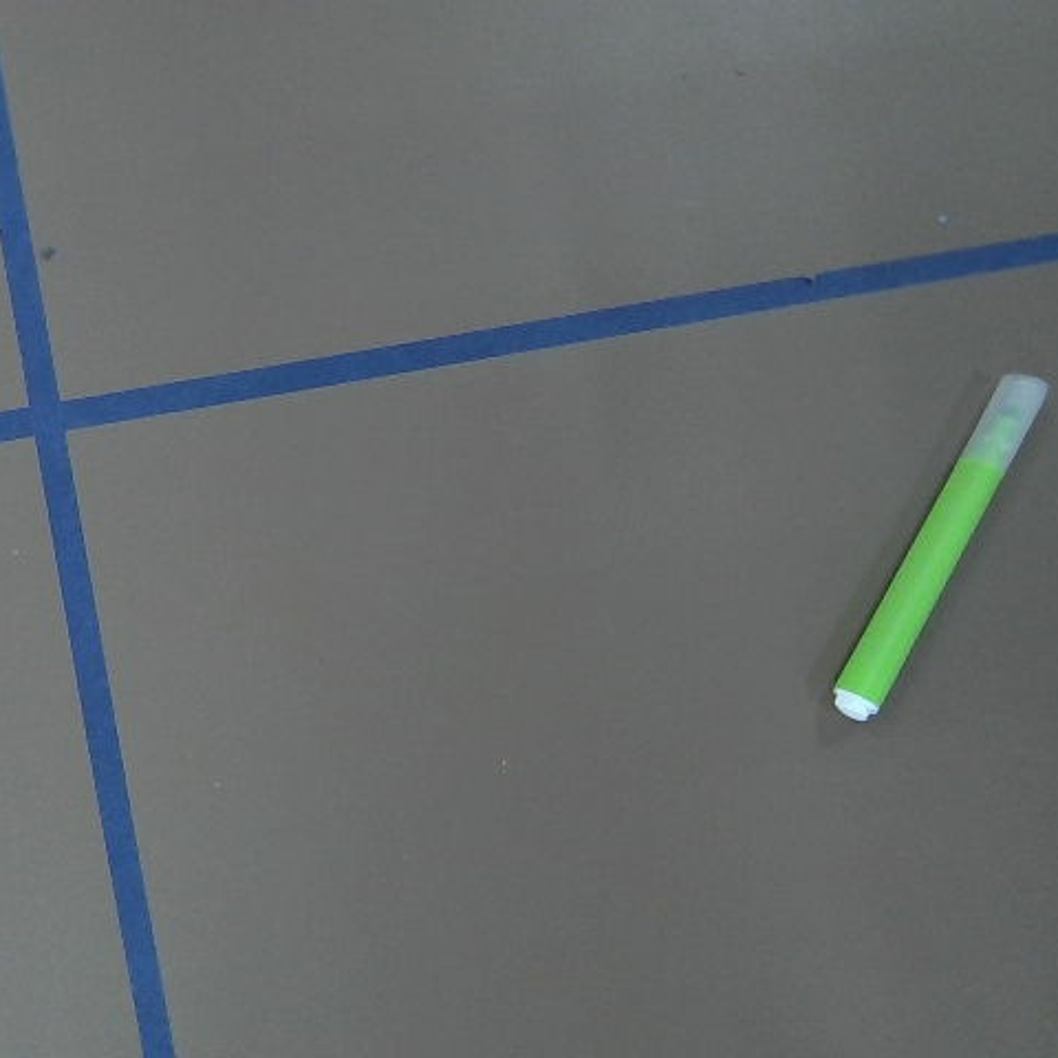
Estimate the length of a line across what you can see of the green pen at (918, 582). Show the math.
True span ~ 13.6 cm
Endpoints: (847, 716), (1028, 378)
Span in pixels = sqrt((1028 - 847)**2 + (716 - 378)**2) = 383 px
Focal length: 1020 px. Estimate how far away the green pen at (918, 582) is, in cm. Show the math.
Distance = focal length * true span / span in pixels = 1020 * 13.6 / 383 = 36.2 cm
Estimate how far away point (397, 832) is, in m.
0.348
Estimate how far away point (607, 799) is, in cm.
35.3
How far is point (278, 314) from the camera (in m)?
0.352
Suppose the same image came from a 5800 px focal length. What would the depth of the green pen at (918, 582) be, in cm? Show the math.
Distance = focal length * true span / span in pixels = 5800 * 13.6 / 383 = 206.0 cm
